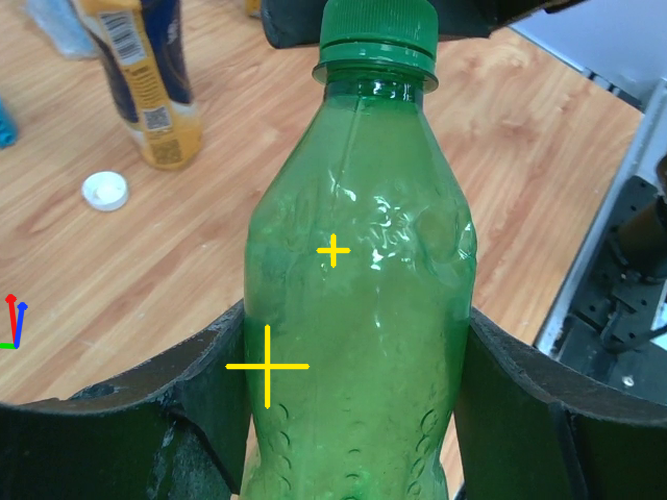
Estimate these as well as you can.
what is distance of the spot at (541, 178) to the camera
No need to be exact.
From the viewpoint of this photo, the spot at (541, 178) is 45 centimetres away.
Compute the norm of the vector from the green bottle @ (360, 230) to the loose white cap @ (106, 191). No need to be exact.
The green bottle @ (360, 230) and the loose white cap @ (106, 191) are 32 centimetres apart.
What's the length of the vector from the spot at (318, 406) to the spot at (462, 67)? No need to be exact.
The spot at (318, 406) and the spot at (462, 67) are 51 centimetres apart.
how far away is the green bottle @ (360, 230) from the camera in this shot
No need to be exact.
The distance from the camera to the green bottle @ (360, 230) is 10 centimetres.
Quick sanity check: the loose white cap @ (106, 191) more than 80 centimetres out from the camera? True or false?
false
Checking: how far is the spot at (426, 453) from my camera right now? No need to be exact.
Measured from the camera, the spot at (426, 453) is 11 centimetres away.
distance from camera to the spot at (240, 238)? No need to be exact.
The spot at (240, 238) is at a depth of 37 centimetres.
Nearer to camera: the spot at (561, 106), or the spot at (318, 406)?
Of the spot at (318, 406) and the spot at (561, 106), the one nearer the lens is the spot at (318, 406).
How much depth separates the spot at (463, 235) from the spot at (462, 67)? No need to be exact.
Subtracting the depth of the spot at (463, 235) from that of the spot at (462, 67) gives 41 centimetres.
